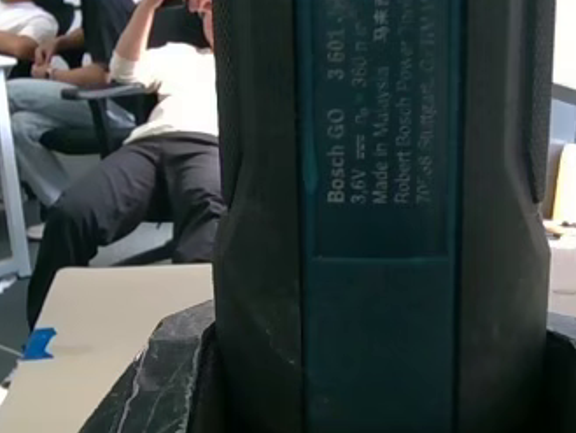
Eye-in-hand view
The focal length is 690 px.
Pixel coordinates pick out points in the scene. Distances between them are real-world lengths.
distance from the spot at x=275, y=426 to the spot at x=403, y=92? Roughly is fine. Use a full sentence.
The 3D distance between the spot at x=275, y=426 and the spot at x=403, y=92 comes to 4 cm.
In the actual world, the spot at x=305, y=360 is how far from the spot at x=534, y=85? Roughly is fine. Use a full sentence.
The segment joining the spot at x=305, y=360 and the spot at x=534, y=85 has a length of 3 cm.
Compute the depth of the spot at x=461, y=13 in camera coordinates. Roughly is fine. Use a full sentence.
In this image, the depth of the spot at x=461, y=13 is roughly 6 cm.
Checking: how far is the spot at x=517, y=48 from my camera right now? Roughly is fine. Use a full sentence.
The camera sees the spot at x=517, y=48 at a depth of 6 cm.
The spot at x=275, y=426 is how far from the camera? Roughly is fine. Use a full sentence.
The z-distance from the camera to the spot at x=275, y=426 is 7 cm.
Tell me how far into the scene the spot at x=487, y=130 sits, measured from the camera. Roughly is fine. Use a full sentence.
Relative to the camera, the spot at x=487, y=130 sits at a depth of 6 cm.
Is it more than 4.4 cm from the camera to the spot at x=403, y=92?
yes
